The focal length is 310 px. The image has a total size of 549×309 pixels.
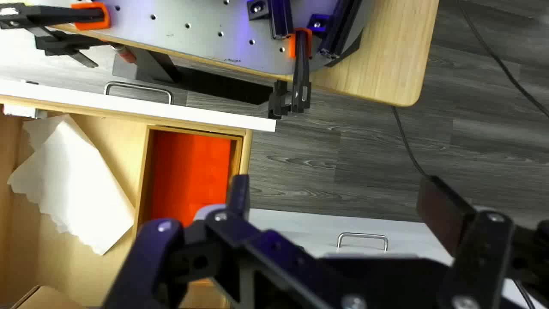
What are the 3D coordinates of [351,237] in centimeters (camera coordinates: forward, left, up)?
(66.0, -15.6, -17.3)

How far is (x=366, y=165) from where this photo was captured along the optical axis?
1461mm

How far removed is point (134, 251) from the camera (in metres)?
0.094

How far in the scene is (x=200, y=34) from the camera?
406 mm

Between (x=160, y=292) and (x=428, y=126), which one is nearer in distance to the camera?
(x=160, y=292)

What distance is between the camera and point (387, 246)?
650 millimetres

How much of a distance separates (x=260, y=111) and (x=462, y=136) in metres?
1.021

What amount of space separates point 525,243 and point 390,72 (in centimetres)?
41.0

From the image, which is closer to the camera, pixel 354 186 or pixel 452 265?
pixel 452 265

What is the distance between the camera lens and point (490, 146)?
160.6 cm

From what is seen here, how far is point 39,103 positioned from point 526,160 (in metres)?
2.049

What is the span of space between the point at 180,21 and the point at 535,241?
41.2 centimetres

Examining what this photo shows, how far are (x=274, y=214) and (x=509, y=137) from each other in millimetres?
1318

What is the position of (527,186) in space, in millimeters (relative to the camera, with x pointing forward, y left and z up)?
(1668, -1326, -168)

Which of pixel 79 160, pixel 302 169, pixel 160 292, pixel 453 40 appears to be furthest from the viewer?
pixel 453 40

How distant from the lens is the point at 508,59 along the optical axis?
5.190 ft

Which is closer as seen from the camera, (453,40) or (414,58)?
(414,58)

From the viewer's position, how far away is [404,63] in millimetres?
485

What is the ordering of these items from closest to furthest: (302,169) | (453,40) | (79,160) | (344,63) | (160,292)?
1. (160,292)
2. (344,63)
3. (79,160)
4. (302,169)
5. (453,40)

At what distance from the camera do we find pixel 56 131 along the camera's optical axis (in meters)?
0.513

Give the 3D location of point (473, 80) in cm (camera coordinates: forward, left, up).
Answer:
(155.6, -97.2, 36.7)

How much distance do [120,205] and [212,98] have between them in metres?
0.803

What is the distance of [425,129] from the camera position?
59.74 inches
